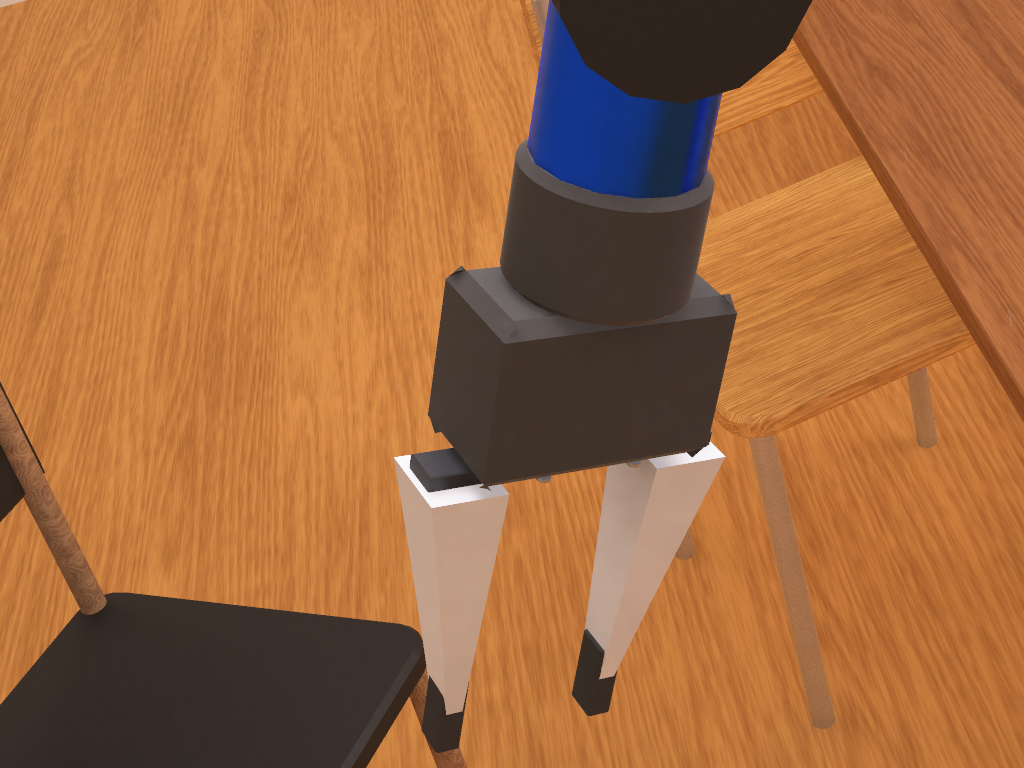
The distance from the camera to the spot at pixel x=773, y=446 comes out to 1.88 meters.
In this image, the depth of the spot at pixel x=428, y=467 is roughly 0.57 meters.
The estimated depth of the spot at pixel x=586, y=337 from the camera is 0.55 meters.
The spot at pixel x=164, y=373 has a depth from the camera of 3.20 meters.
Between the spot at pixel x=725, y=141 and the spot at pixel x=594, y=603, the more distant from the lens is the spot at pixel x=725, y=141.
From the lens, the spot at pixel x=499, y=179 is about 3.50 meters away.
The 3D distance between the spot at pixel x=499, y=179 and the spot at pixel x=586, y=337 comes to 2.97 meters.
